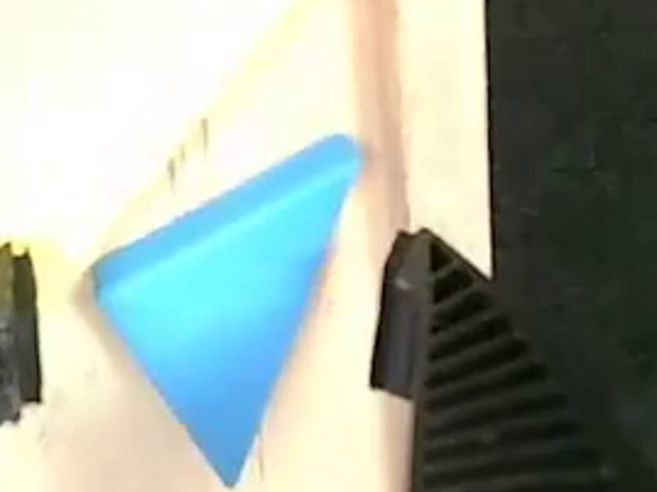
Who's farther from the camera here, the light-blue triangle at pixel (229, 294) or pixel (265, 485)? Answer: pixel (265, 485)
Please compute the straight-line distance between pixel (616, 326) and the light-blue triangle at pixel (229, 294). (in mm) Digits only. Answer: 59
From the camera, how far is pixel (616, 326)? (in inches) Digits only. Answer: 7
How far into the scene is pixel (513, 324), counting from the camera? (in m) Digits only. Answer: 0.11
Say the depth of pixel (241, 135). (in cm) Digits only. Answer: 13
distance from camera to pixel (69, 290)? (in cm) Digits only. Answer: 14
